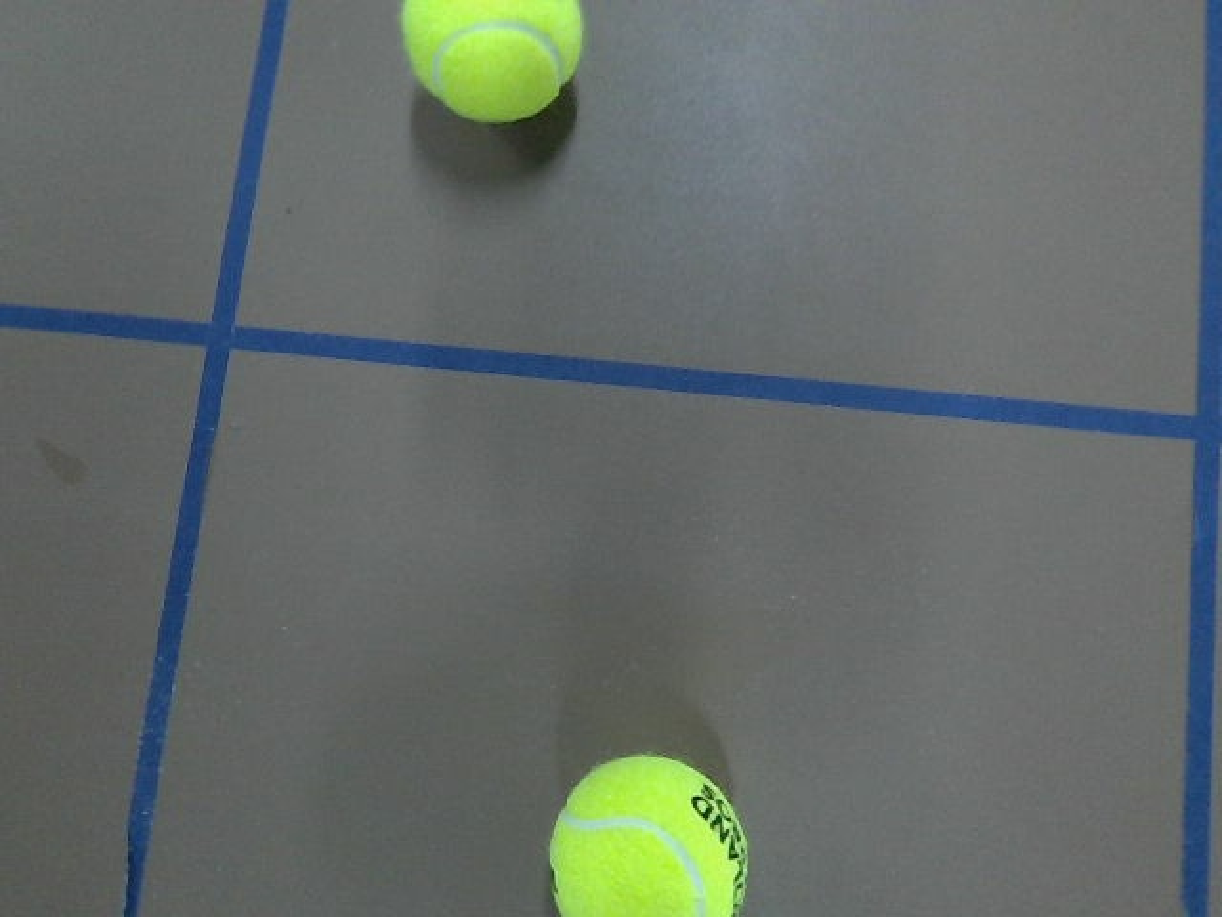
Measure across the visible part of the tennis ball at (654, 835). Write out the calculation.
True size ≈ 6.0 cm
Endpoints: (552, 835), (743, 835)
Size in the image = 743 - 552 = 191 px
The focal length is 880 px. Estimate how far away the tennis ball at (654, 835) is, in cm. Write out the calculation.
Distance = focal length × true size / size in the image = 880 × 6.0 / 191 = 27.6 cm
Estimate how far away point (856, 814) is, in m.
0.316
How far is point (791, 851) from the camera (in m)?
0.315
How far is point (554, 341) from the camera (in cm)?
34.0
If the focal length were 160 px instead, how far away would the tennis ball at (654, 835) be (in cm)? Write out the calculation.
Distance = focal length × true size / size in the image = 160 × 6.0 / 191 = 5.0 cm
